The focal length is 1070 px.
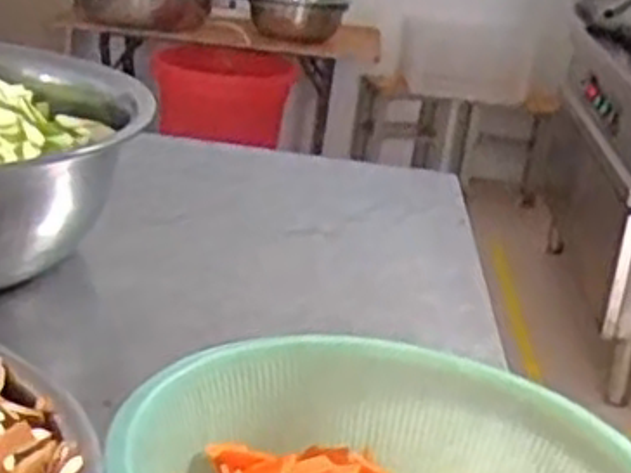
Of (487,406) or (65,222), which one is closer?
(487,406)

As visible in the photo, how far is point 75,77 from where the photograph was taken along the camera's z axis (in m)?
1.375

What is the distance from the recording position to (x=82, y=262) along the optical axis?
1.144 m

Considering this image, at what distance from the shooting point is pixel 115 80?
52.52 inches

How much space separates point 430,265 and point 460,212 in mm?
200

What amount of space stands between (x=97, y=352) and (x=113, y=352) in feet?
0.052

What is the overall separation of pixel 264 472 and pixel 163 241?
60.1 cm

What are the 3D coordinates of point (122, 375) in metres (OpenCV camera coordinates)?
(-0.181, 0.130, 0.992)

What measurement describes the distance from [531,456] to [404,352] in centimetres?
11.9

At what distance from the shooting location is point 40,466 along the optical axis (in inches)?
23.71

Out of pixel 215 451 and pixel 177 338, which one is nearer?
pixel 215 451

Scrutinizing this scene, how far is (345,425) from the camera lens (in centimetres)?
81.8

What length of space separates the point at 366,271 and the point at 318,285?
0.237 feet

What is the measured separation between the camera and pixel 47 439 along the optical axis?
627 mm

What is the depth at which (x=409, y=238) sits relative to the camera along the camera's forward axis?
1.403 metres

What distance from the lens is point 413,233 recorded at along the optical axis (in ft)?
4.649

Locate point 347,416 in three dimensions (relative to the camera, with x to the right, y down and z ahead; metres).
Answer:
(0.024, 0.137, 0.817)

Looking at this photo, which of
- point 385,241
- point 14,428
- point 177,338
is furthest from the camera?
point 385,241

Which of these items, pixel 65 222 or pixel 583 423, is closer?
pixel 583 423

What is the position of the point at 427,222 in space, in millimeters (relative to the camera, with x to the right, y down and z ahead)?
(151, -19, 1464)

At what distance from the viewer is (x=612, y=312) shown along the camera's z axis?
273.1 centimetres

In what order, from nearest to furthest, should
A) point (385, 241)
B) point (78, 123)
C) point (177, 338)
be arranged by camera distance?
point (177, 338), point (78, 123), point (385, 241)

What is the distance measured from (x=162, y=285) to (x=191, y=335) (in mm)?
93
